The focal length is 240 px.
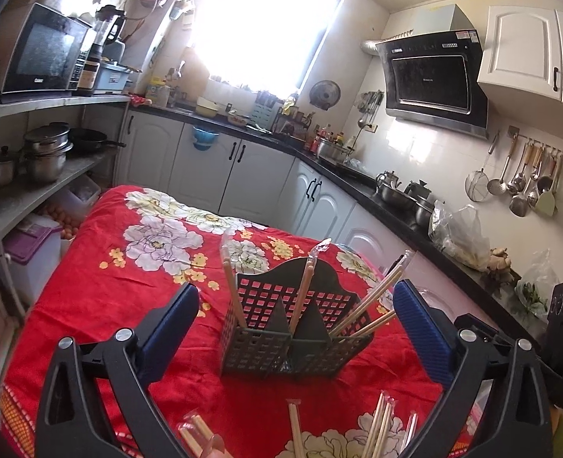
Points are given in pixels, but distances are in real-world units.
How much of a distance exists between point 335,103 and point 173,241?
214.6 cm

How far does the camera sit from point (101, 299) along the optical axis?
0.261 m

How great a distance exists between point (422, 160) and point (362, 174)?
42.7cm

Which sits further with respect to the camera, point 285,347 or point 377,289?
point 377,289

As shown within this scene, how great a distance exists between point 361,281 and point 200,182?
1.344 metres

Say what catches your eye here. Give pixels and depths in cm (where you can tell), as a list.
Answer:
- red floral tablecloth (118, 284): 30.4 cm
- dark perforated utensil caddy (293, 331)

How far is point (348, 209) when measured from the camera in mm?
1034

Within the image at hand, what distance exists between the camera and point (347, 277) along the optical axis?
1.940 feet

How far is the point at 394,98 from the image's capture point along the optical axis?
142.1cm

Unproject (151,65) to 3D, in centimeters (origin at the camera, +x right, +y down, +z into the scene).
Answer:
(-110.3, -133.2, 142.3)

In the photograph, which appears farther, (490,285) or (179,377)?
(490,285)

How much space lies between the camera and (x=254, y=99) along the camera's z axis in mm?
1886

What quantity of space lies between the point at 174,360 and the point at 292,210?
1.376 meters

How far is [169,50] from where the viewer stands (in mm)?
1445

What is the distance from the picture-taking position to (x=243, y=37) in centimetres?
163.7

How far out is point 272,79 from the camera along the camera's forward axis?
1.893m

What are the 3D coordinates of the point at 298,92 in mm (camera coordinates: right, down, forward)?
(147, -1256, 1955)

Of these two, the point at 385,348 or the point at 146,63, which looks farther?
the point at 146,63
